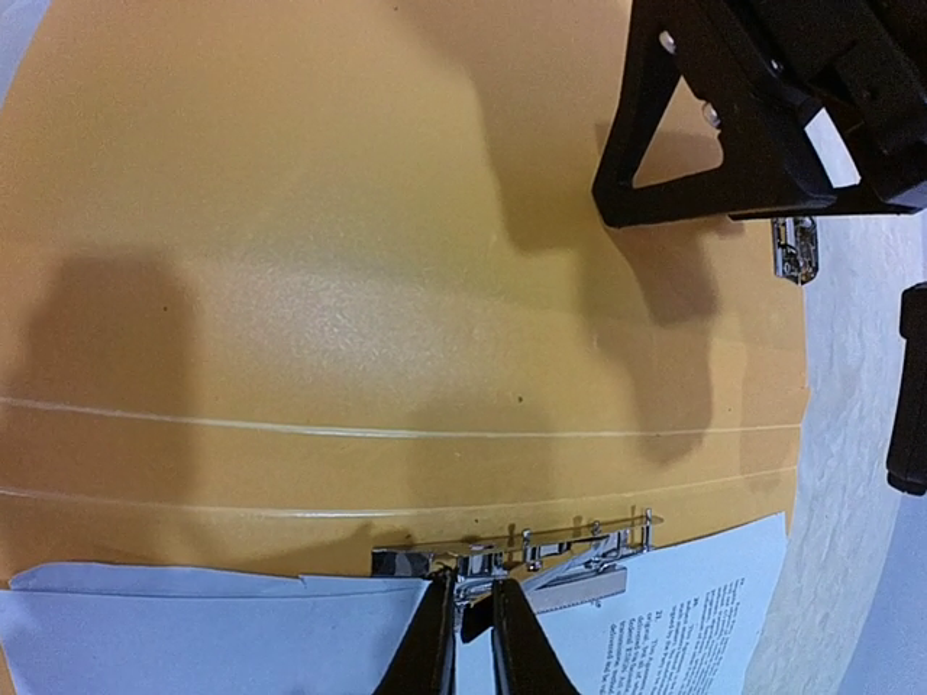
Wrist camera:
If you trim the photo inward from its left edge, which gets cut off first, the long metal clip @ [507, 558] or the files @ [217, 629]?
the files

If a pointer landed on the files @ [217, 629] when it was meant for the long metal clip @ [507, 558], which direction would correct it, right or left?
right

